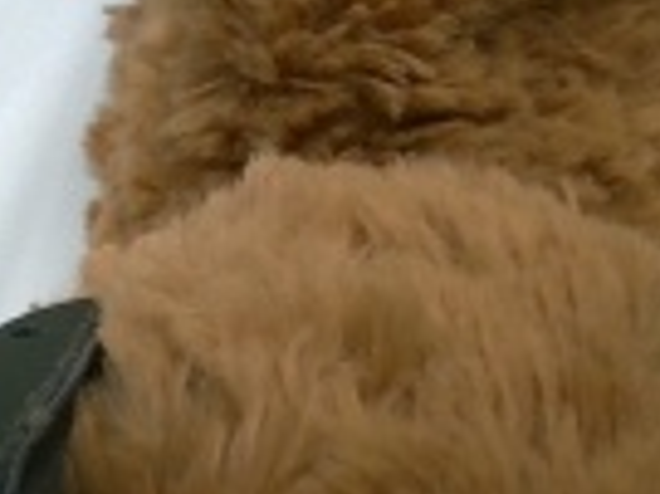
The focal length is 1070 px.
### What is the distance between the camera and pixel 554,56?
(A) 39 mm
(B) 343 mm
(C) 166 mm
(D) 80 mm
(C) 166 mm

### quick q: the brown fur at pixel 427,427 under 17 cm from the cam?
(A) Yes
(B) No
(A) Yes

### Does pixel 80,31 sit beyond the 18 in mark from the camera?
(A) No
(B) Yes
(A) No

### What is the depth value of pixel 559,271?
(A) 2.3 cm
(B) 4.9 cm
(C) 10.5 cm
(C) 10.5 cm

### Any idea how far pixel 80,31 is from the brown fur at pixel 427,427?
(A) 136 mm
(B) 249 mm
(B) 249 mm

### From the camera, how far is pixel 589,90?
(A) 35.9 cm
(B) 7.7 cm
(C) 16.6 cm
(C) 16.6 cm

